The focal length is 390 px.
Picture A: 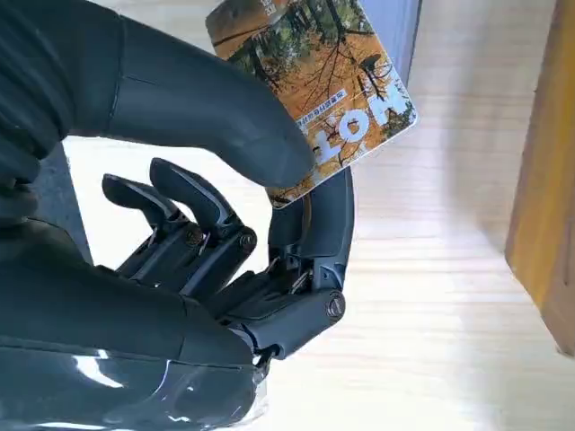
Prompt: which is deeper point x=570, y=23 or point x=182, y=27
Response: Farther: point x=182, y=27

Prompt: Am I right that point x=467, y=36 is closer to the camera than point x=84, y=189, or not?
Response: yes

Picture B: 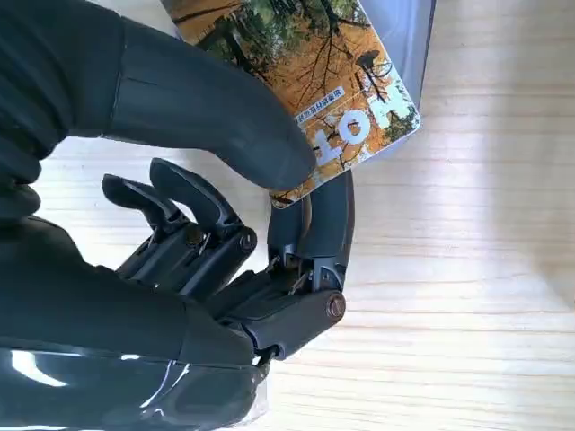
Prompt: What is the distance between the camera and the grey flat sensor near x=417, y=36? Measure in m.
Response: Close to 0.109 m.

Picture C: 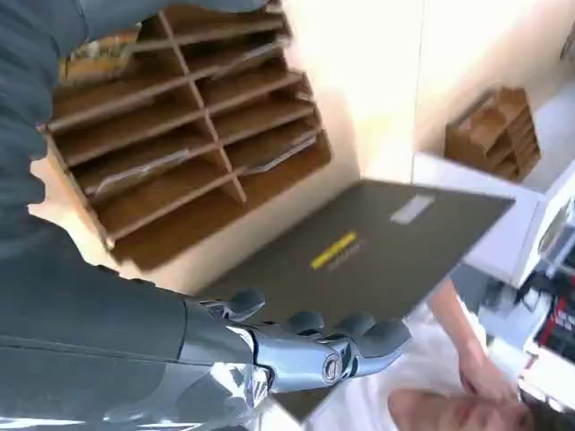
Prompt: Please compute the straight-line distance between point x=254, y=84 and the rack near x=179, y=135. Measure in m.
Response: Around 0.082 m, point to point.

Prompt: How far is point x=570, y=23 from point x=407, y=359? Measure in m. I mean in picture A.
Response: 0.195 m

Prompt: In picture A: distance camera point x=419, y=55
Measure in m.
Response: 0.170 m from the camera.

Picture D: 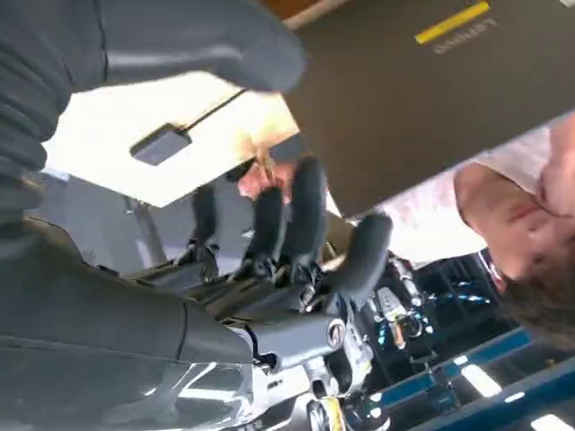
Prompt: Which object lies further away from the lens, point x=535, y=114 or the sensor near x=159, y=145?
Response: Farther: the sensor near x=159, y=145

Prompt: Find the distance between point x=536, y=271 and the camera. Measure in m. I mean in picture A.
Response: About 0.159 m.

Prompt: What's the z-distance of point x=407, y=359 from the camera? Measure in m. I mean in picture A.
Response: Roughly 0.241 m.

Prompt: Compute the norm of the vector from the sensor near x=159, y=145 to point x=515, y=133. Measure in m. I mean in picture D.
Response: ~0.405 m

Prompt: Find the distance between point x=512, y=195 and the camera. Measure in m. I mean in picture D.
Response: The depth is 0.652 m.

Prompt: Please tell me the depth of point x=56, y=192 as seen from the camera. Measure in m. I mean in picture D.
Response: 1.534 m from the camera.

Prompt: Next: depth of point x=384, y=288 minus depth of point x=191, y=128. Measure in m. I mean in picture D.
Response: 3.723 m behind.

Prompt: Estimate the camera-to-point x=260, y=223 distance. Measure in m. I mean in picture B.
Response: It's about 0.158 m away.

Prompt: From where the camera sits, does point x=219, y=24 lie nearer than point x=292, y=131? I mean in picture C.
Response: yes

